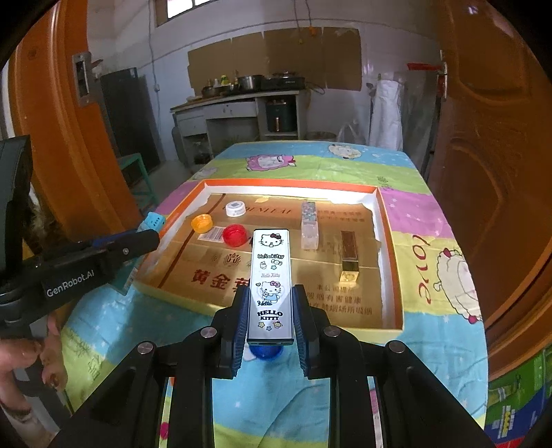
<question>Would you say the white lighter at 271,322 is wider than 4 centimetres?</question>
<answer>no</answer>
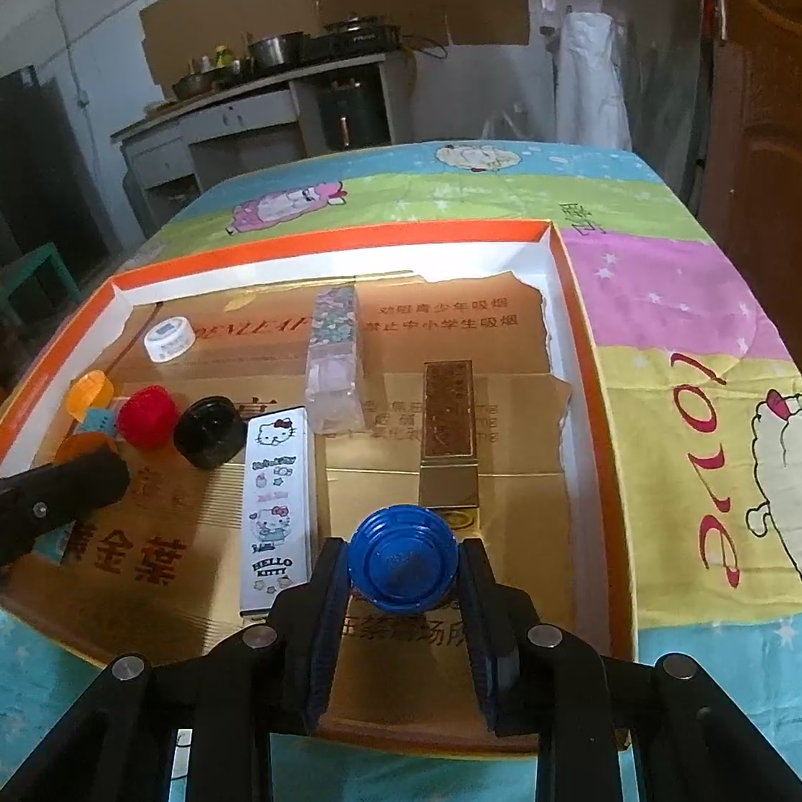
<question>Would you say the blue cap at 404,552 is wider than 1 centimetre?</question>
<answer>yes</answer>
